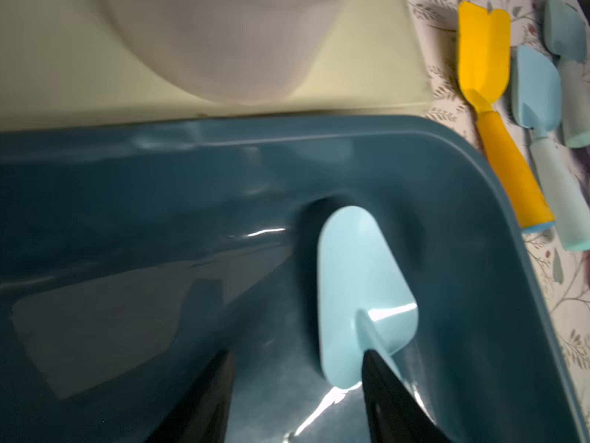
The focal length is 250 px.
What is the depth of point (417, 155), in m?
0.113
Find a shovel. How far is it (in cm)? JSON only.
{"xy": [536, 83], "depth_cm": 25.7}
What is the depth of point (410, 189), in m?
0.135
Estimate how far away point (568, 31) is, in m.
0.312
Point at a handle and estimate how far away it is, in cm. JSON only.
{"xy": [536, 219], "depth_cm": 19.1}
